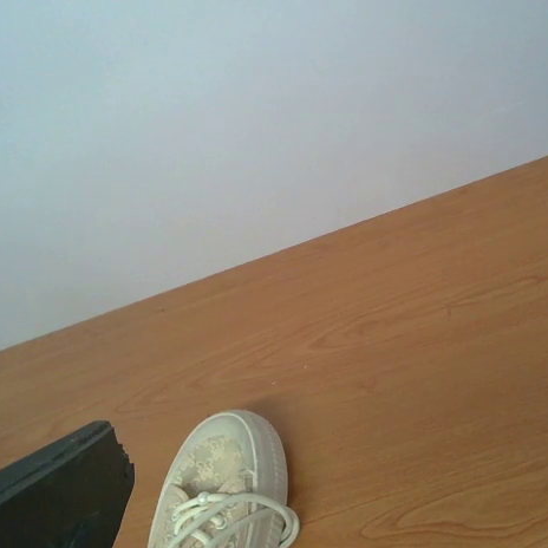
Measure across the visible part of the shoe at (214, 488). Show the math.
Actual size ≈ 9.5 cm
Edges: (162, 488), (286, 488)
Size in pixels = 286 - 162 = 124 px
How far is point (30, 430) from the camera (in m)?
0.55
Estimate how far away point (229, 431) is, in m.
0.37
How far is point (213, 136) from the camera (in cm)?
52.6
